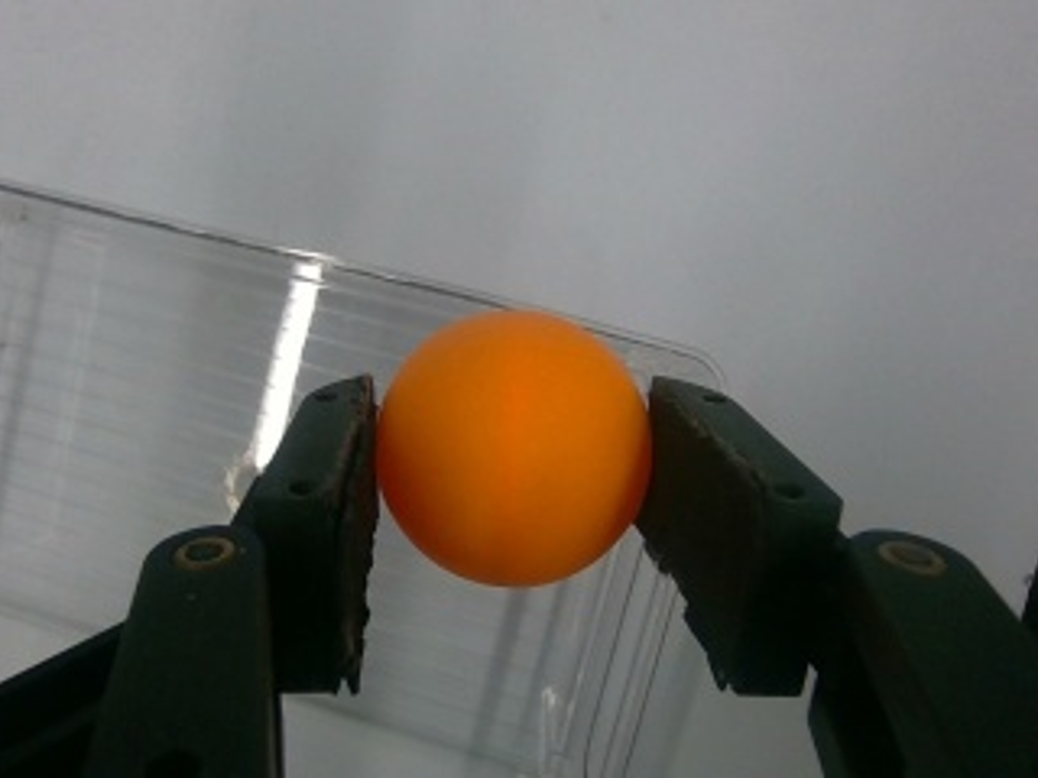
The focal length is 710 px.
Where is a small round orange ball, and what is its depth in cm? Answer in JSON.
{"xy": [514, 445], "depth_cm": 8.0}
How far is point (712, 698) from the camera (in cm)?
24.5
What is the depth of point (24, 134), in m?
0.270
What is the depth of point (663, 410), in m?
0.088
